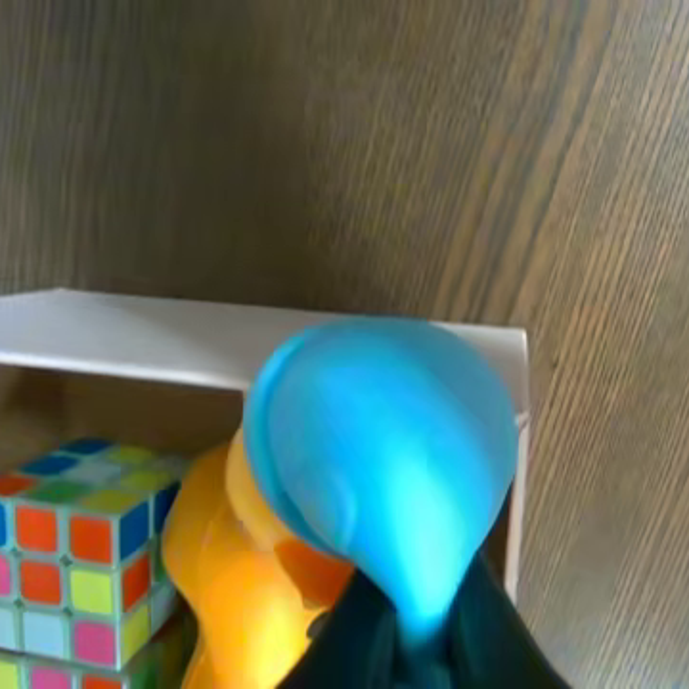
Per the wrist feed, pointing the jaws at the orange toy at <259, 582> needs a move down.
The gap between the jaw tips and the colour-tiled puzzle cube at <64, 519> is about 16 cm.
In this image, the orange toy at <259, 582> sits on the gripper's left.
The remaining forward travel before the fingers are even with the orange toy at <259, 582> is 6 cm.
